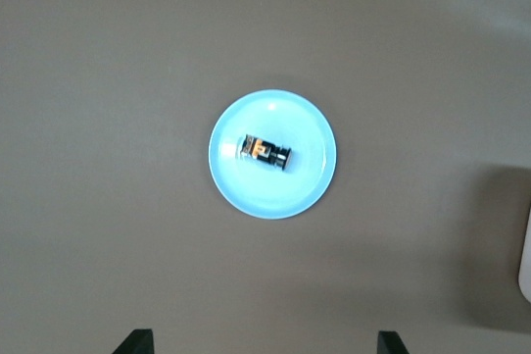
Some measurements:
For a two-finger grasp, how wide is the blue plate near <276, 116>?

18.6 cm

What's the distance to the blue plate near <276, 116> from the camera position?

56.2 cm

